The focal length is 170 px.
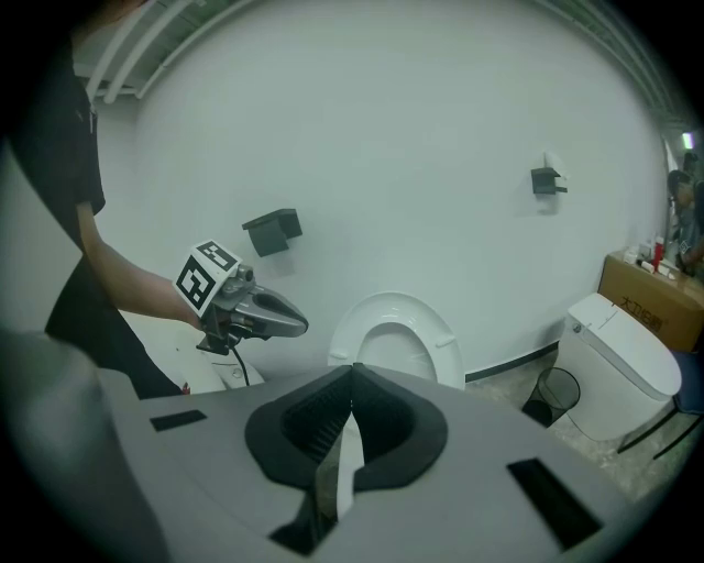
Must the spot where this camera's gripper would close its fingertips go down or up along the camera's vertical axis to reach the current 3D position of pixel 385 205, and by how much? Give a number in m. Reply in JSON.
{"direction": "up", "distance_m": 0.313}

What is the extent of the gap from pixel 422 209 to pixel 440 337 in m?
0.410

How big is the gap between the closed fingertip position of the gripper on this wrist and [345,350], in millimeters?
328

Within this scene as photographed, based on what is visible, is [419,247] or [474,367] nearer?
[419,247]

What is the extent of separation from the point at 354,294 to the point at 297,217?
1.187 feet

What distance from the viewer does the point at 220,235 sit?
62.1cm

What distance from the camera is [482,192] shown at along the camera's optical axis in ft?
1.507

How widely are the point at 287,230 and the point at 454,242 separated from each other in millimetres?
609

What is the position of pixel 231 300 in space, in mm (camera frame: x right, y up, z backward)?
(-160, -25, -189)

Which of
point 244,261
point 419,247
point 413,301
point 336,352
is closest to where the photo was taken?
point 413,301

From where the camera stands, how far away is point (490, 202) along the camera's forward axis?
466mm

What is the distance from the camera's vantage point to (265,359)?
0.870 m

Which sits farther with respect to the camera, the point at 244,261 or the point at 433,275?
the point at 244,261

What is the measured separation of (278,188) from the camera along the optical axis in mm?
533

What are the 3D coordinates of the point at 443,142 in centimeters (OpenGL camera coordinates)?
(30.5, 47.0, -41.6)

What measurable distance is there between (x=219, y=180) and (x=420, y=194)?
813mm

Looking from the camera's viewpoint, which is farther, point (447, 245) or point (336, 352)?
point (447, 245)

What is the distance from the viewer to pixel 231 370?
531mm

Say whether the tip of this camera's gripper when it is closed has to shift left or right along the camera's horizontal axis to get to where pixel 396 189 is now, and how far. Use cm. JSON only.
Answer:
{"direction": "right", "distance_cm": 15.2}

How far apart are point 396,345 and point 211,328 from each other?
375 mm

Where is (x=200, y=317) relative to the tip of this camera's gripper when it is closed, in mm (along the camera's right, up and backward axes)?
(-186, 8, -57)

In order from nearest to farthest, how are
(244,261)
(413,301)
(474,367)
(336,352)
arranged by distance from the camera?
1. (413,301)
2. (336,352)
3. (244,261)
4. (474,367)

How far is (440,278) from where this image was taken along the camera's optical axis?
592 mm

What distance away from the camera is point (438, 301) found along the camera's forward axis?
627 millimetres

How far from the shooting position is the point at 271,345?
32.20 inches

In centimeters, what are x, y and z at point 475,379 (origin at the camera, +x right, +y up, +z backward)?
(73.7, -58.9, -77.3)

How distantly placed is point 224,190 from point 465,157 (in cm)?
94.0
